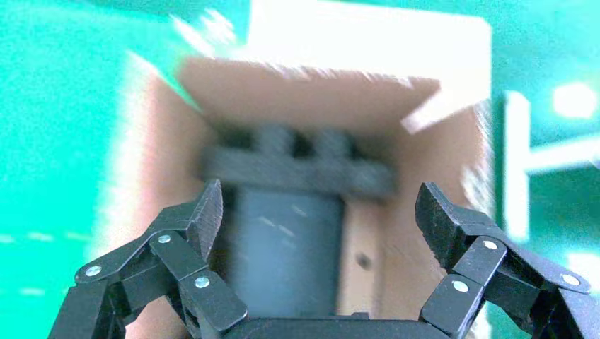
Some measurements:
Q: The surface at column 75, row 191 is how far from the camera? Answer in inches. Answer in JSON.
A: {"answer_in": 18}
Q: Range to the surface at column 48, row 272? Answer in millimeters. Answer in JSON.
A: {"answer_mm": 452}
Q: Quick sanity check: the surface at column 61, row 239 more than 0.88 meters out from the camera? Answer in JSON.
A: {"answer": false}
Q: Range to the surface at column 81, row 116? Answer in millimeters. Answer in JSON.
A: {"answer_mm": 465}
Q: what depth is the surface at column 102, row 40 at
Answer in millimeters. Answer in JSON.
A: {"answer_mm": 471}
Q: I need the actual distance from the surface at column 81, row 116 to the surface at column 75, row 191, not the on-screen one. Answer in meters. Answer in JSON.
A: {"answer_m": 0.11}
